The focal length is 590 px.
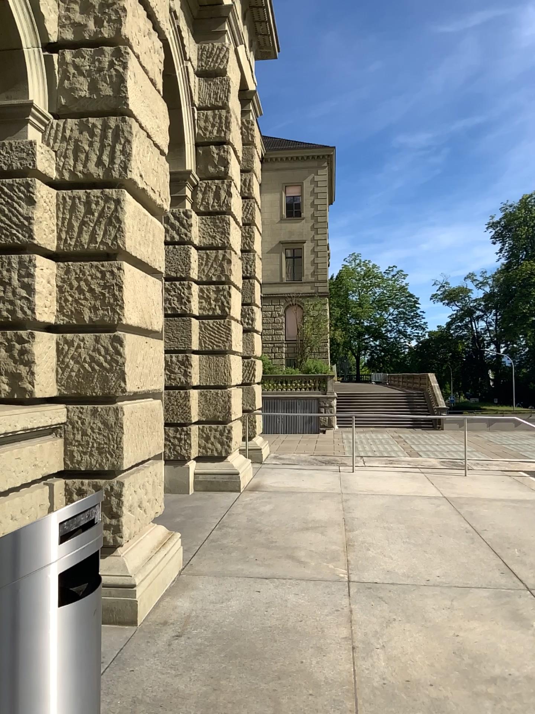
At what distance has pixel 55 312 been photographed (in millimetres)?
4121

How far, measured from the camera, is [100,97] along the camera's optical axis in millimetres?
4234

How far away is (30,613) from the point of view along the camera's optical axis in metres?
1.66

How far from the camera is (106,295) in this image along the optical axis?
13.7 feet

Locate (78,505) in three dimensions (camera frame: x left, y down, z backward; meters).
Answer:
(0.70, 0.58, -2.20)

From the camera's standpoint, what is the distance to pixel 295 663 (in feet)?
11.0

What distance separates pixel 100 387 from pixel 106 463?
0.52m

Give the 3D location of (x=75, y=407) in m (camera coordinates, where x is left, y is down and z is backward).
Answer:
(1.33, 0.40, -4.12)

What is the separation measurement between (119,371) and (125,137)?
1.66 meters

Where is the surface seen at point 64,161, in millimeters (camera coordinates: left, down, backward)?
(1433, -1327, -4203)

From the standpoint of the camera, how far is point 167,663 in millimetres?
3355

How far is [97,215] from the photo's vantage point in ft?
13.8

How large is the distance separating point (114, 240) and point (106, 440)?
1408 mm

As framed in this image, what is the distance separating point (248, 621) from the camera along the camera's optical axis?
12.6 feet

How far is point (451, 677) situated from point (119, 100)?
4214 millimetres

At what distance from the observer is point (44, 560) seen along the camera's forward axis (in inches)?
67.3
